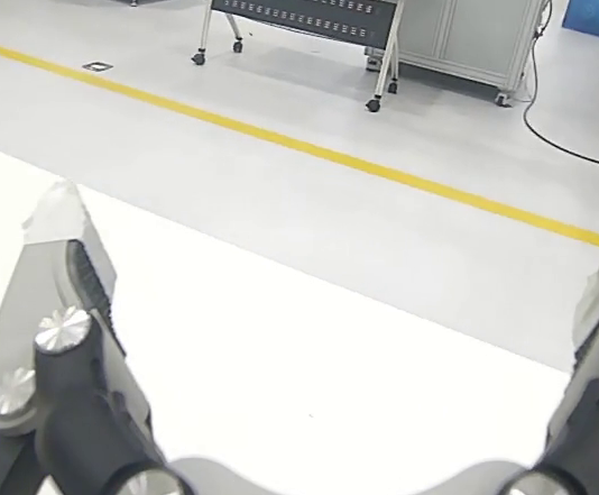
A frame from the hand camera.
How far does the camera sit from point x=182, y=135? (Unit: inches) 91.0
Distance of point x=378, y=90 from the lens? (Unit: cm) 281.6
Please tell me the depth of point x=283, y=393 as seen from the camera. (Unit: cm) 45.9
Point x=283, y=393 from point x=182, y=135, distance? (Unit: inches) 79.2
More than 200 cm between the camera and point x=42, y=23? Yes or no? yes
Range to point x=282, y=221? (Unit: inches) 73.7
